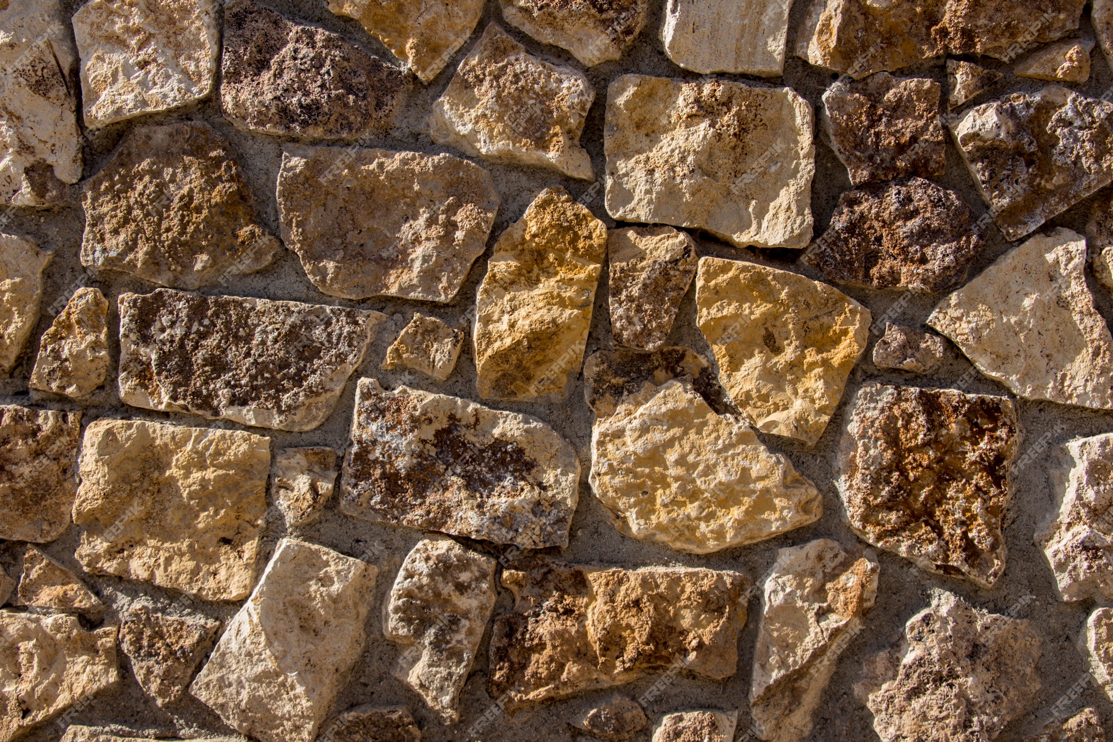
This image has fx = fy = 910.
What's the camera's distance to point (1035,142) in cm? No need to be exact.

87cm.

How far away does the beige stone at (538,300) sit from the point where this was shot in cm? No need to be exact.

91cm.

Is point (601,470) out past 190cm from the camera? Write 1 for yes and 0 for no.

0

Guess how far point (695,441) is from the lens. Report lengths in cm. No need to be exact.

90cm.

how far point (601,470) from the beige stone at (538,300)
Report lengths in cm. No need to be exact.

18cm.

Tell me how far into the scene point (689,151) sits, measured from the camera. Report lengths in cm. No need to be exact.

90cm.

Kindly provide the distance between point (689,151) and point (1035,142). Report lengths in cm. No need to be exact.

33cm.

